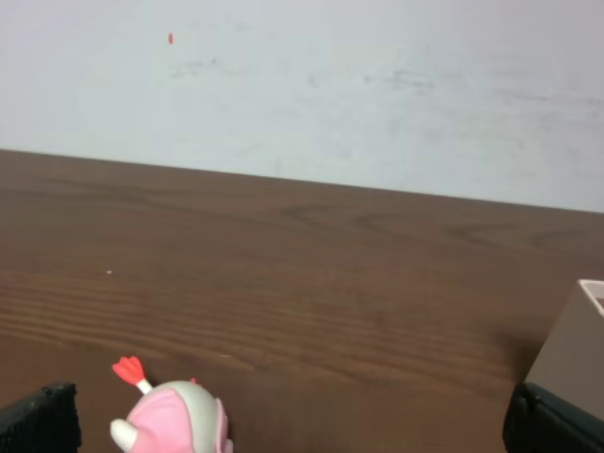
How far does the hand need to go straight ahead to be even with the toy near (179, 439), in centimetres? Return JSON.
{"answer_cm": 8.5}
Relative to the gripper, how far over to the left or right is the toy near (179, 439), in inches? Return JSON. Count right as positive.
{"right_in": -2.0}
